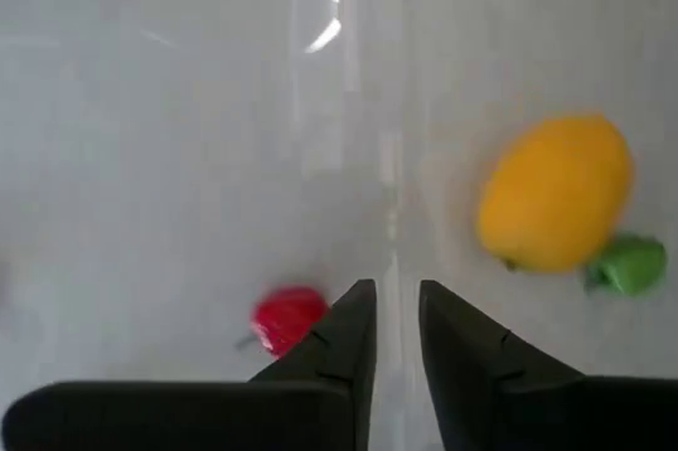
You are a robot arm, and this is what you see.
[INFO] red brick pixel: Not visible.
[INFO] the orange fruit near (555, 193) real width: 5.5 centimetres.
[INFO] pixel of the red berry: (289, 314)
